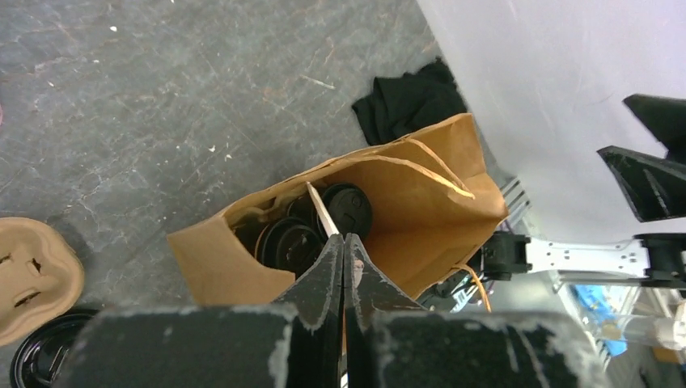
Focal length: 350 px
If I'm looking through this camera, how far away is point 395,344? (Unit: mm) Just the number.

32

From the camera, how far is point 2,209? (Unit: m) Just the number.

0.380

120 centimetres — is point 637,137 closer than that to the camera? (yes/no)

yes

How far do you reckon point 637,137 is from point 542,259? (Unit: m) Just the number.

0.329

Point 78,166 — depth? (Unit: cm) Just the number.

42.2

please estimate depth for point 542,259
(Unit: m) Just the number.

0.590

